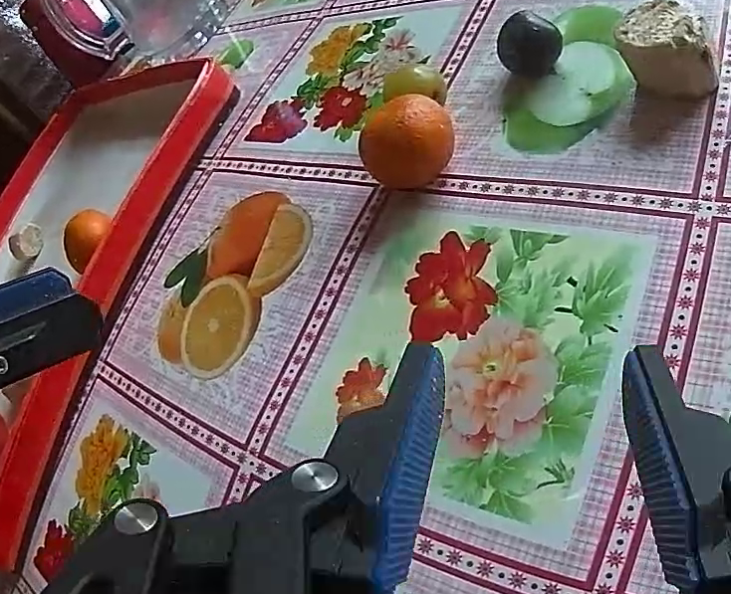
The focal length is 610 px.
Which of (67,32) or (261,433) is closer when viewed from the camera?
(261,433)

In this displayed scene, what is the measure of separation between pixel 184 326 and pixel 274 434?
8.0 cm

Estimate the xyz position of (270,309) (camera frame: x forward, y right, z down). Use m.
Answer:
(0.242, -0.038, 0.006)

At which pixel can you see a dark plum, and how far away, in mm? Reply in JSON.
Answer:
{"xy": [528, 43], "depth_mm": 220}

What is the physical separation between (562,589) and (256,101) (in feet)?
0.948

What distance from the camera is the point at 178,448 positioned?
231mm

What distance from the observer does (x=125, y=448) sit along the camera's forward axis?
0.814ft

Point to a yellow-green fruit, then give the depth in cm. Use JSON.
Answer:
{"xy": [416, 83], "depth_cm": 23.5}

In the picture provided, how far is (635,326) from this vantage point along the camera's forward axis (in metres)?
0.162

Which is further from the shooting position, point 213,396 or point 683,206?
point 213,396

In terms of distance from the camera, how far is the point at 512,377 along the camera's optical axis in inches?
6.92

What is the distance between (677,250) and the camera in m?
0.166

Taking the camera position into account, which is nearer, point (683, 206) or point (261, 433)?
point (683, 206)

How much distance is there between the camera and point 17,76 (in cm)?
74.4

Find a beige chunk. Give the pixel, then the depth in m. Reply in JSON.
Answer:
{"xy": [667, 61], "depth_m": 0.177}

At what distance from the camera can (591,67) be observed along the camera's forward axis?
8.65 inches

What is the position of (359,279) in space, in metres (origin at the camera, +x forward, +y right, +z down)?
(0.225, -0.002, -0.006)

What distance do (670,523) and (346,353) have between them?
145 mm

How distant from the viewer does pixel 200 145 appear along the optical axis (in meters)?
0.339

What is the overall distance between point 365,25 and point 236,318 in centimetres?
18.1
